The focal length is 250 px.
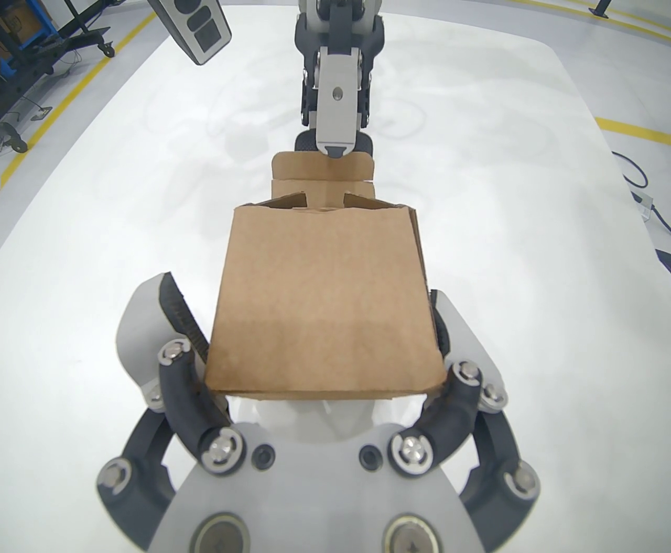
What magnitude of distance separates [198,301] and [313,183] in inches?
4.60

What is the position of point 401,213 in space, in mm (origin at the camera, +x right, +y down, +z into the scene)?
(37, -31, 115)

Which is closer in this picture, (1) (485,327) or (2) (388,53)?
(1) (485,327)

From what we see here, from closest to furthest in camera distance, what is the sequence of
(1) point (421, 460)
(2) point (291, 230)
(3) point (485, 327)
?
1. (1) point (421, 460)
2. (2) point (291, 230)
3. (3) point (485, 327)

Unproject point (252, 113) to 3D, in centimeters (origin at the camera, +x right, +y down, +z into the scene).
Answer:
(-7.4, -18.2, 26.8)

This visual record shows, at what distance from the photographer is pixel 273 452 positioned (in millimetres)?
60

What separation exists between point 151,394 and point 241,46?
44.7cm

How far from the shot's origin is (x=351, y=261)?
100 mm

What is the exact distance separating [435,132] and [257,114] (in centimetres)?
19.2

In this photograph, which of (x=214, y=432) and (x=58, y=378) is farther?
(x=58, y=378)

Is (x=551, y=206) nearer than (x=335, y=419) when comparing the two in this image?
No

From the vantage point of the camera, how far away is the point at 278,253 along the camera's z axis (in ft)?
0.33

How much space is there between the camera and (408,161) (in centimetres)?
24.0

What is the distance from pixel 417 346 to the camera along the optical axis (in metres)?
0.09

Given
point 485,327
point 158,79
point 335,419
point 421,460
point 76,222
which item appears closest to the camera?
point 421,460

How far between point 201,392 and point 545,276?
245 mm

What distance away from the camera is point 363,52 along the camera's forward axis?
0.428 feet

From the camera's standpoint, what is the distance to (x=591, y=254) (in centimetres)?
19.7

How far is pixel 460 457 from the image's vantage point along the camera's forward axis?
140 millimetres

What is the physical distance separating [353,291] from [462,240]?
15.4 cm

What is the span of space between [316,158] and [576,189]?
26.2 cm

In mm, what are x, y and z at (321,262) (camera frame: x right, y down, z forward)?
(0, -7, 99)

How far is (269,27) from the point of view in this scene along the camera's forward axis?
35.4cm
